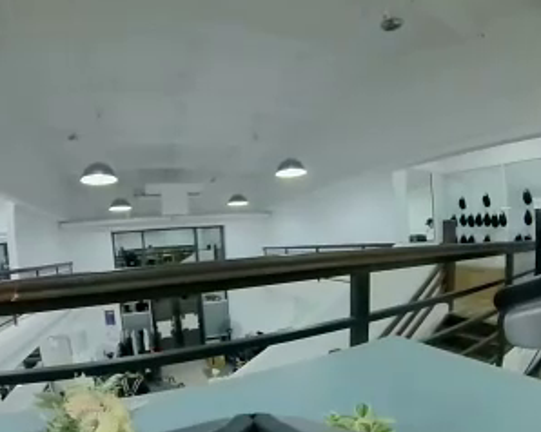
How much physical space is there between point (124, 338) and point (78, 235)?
3.033 metres

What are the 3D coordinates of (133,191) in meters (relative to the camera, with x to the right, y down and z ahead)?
(-3.149, -0.659, 5.997)

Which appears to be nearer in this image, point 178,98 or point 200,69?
point 200,69

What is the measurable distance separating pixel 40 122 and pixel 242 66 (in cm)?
316.8

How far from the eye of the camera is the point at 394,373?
522mm

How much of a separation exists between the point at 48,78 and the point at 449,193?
6627mm

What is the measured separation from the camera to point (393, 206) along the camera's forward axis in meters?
4.478

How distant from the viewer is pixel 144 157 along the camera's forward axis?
5.343 m

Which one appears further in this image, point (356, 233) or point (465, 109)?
point (356, 233)

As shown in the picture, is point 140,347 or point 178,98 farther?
point 140,347

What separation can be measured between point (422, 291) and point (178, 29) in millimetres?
4071

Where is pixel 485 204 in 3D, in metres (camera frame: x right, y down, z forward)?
(3.783, -0.363, 4.284)

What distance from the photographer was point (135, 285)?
564 mm

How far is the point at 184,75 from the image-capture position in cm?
352.2

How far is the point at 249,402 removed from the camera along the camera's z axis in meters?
0.434

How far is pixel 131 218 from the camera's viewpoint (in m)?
6.384

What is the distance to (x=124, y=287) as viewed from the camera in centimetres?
55.2

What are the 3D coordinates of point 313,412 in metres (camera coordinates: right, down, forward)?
(0.080, 0.333, 0.391)

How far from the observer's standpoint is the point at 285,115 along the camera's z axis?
4.808 m

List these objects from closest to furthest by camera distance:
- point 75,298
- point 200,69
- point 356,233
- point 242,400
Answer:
point 242,400, point 75,298, point 200,69, point 356,233

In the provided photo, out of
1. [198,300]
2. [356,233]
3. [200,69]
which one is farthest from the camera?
[198,300]

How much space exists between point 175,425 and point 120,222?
6.932 meters

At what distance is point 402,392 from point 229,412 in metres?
0.336
